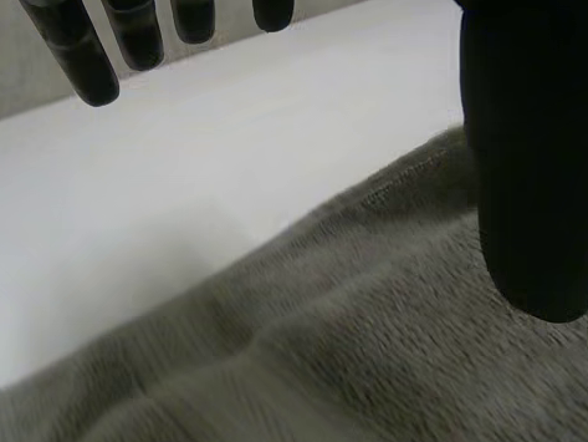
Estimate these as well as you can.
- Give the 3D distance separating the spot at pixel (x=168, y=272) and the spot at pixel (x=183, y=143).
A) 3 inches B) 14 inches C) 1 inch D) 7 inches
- D
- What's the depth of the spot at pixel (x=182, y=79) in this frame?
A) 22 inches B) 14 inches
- A
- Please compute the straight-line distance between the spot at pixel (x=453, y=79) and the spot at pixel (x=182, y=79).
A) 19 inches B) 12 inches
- B
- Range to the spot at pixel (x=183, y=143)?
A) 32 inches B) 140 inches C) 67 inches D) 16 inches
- D
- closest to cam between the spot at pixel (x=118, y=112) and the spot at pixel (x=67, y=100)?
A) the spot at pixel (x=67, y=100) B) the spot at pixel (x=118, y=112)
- B
